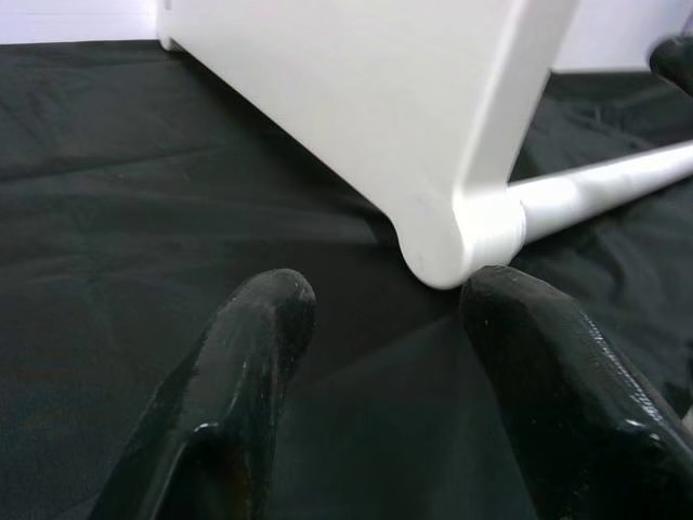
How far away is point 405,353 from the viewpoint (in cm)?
19.5

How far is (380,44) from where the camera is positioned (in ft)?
0.695

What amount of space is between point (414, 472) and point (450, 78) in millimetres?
155

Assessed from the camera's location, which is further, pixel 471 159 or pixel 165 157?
pixel 165 157

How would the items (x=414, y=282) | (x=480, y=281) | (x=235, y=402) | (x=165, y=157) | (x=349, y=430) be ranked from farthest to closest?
(x=165, y=157) > (x=414, y=282) > (x=349, y=430) > (x=480, y=281) > (x=235, y=402)

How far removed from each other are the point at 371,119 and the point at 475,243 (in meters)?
0.085

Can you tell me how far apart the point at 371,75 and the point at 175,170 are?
156mm

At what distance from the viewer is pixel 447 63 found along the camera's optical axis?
0.604ft

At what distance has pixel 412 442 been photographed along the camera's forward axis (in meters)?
0.162

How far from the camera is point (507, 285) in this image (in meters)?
0.086

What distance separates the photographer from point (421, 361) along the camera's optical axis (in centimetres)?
19.3

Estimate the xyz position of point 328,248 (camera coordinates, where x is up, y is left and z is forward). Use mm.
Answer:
(6, 11, 247)

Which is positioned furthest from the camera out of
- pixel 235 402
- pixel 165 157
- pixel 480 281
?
pixel 165 157

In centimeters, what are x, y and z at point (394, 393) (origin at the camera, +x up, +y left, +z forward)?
(-5.4, -1.8, 17.8)

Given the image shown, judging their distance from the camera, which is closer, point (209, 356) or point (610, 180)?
point (209, 356)

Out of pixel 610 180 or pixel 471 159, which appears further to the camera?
pixel 610 180

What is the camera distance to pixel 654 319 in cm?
24.8

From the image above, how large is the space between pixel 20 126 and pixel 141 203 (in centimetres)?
15.1

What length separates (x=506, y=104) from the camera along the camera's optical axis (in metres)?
0.180

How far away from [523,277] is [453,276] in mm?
132

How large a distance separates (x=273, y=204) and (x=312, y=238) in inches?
1.63

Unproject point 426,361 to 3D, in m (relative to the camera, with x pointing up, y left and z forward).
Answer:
(-0.044, -0.034, 0.193)

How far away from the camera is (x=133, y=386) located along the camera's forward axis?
0.562 feet
